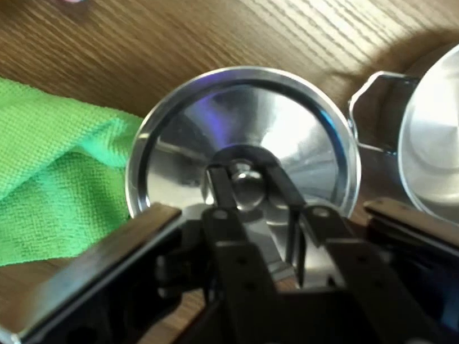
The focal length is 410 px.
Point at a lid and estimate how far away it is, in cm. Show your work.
Location: (242, 105)
Opposite edges: (135, 141), (354, 141)
Span in the image = 354 - 135 = 219 px
Actual span ≈ 9.9 cm
Depth = focal length · actual span / span in the image = 410 · 9.9 / 219 = 18.5 cm
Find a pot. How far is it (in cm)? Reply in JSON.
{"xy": [458, 163], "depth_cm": 22.7}
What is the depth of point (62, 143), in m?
0.19
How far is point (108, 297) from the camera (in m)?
0.09
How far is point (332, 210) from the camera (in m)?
0.13
